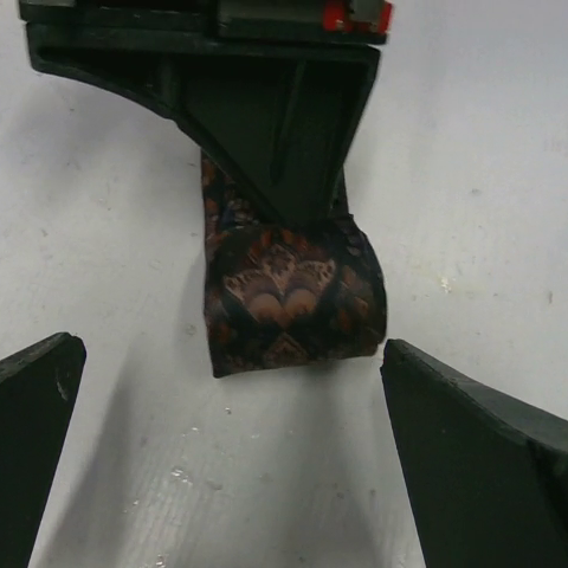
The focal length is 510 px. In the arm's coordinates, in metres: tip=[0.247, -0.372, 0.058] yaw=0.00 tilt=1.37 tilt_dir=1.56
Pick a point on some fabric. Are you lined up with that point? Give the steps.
Fabric: at (292, 281)
Spot straight below the gripper: (229, 375)
Gap right in the picture ≈ 0.019 m
Gap up in the picture ≈ 0.025 m
Picture right, in the arm's axes = (cos(yaw), sin(yaw)) = (cos(0.00), sin(0.00)) = (1.000, 0.000)
Picture up, in the arm's axes = (-sin(yaw), cos(yaw)) = (0.000, 1.000)
Move = gap right × picture right + gap up × picture up = 0.019 × (1.000, 0.000) + 0.025 × (0.000, 1.000) = (0.019, 0.025) m
New position = tip + move = (0.247, -0.372) + (0.019, 0.025) = (0.266, -0.347) m
Distance to move = √(0.019² + 0.025²) = 0.031 m
Lined up (within 0.02 m)? 0.031 ≥ 0.02, so no
